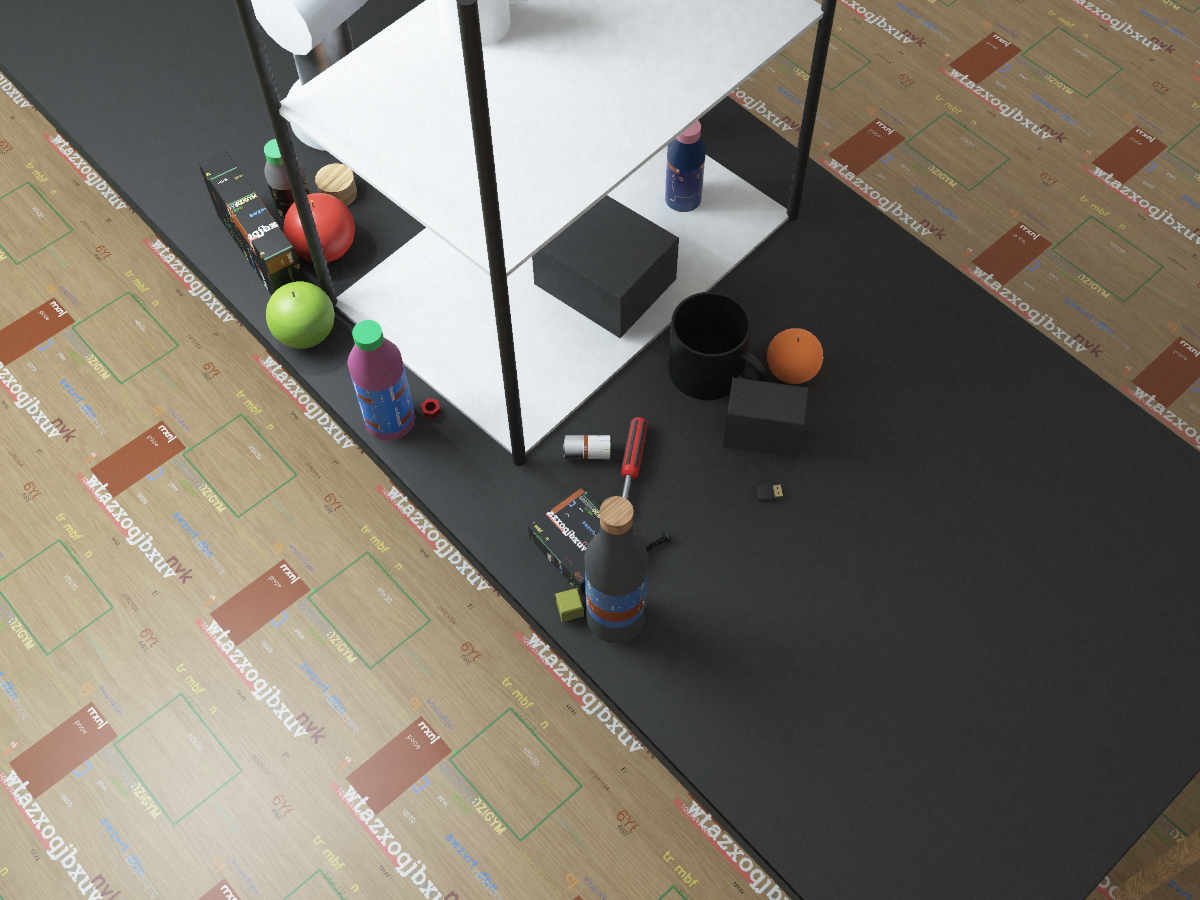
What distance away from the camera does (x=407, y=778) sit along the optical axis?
6.649ft

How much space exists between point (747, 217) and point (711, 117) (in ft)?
0.58

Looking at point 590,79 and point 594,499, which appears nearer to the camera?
point 590,79

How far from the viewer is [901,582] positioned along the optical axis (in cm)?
142.0

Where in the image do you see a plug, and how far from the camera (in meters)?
(768, 492), 1.467 meters

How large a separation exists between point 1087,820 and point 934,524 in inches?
13.18

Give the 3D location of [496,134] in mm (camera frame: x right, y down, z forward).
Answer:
(-100, -305, 1310)

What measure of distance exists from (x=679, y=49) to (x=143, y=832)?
137.0 cm

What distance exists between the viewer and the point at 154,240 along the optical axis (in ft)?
8.38

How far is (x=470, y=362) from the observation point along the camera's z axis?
1559 mm

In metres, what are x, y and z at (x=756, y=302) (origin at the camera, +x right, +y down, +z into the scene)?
(0.185, -0.175, 1.607)

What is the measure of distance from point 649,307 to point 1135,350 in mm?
1211

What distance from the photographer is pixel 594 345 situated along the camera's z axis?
1570mm

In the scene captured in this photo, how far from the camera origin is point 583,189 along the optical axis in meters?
1.27

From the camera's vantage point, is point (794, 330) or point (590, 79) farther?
point (794, 330)

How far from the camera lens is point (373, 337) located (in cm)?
138.0

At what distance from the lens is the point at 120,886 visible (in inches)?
76.73

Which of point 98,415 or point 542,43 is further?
point 98,415
